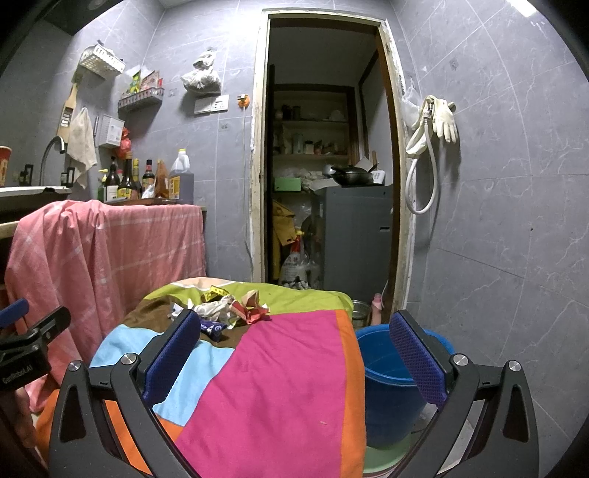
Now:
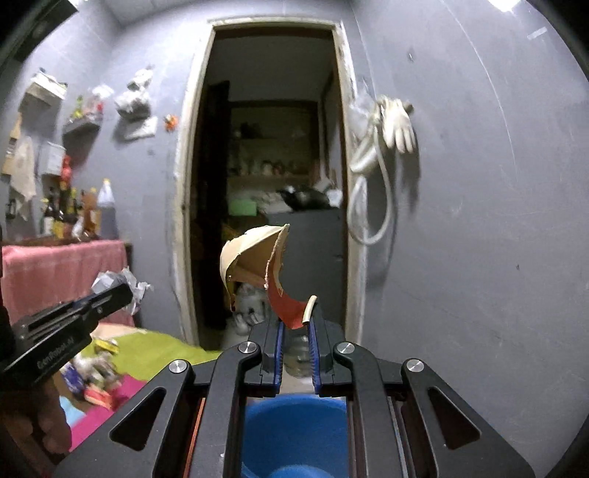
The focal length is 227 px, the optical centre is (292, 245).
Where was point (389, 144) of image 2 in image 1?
[439, 135]
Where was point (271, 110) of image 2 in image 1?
[310, 94]
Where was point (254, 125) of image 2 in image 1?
[295, 108]
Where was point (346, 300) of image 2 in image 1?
[397, 263]
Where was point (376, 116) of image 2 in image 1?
[425, 110]
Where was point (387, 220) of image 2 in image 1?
[433, 194]
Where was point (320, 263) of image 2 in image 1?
[368, 233]
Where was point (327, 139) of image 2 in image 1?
[366, 123]
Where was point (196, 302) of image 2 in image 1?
[265, 264]
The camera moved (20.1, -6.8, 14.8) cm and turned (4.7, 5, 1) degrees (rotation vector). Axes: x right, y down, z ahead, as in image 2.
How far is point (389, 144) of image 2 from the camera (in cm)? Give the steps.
In image 1: (439, 135)
Lens distortion: too large to triangulate
Depth ≈ 57.9 cm
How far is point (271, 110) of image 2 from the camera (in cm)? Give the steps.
In image 1: (310, 94)
Lens distortion: too large to triangulate
Depth ≈ 203.5 cm
